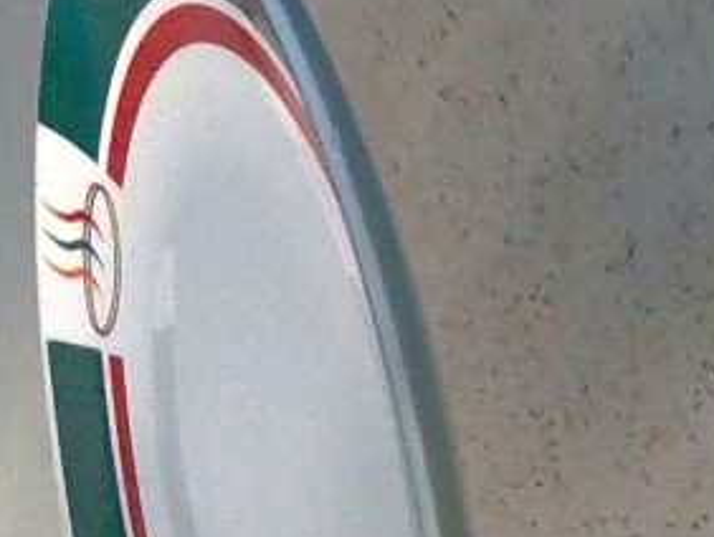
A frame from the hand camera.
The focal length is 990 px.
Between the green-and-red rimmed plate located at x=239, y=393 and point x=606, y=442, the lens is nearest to the green-and-red rimmed plate located at x=239, y=393.
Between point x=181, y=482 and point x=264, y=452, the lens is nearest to point x=264, y=452.
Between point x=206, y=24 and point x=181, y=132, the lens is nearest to point x=206, y=24.
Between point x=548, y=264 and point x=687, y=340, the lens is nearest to point x=687, y=340.
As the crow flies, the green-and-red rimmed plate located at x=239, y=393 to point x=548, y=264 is 11 centimetres.
